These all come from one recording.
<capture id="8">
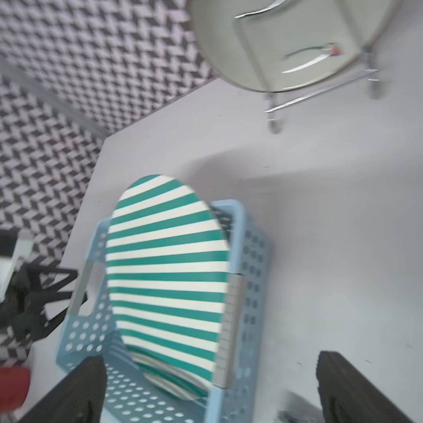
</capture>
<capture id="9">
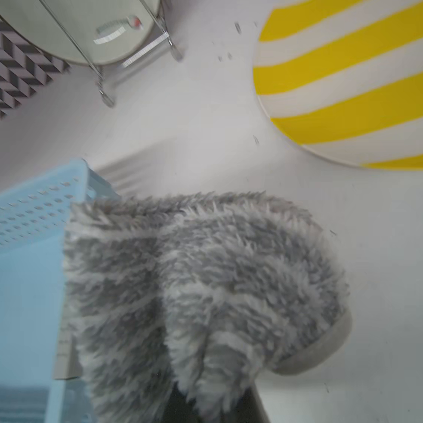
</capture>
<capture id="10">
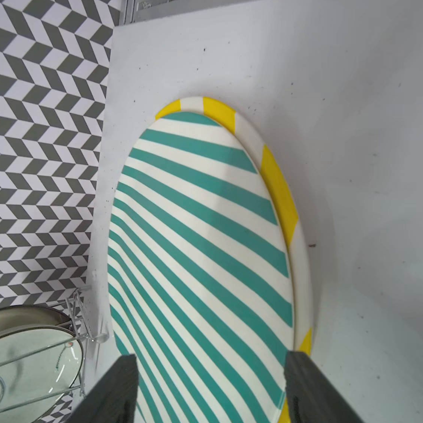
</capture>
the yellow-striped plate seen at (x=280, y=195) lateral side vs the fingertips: right
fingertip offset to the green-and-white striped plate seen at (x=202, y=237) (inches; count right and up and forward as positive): 0.2, 0.0, 3.2
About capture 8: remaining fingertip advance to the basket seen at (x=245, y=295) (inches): 4.1
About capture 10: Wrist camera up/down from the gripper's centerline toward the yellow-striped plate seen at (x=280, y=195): up
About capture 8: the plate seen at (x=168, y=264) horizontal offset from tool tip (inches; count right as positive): -1.0
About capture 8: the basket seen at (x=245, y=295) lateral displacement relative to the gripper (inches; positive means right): 1.8
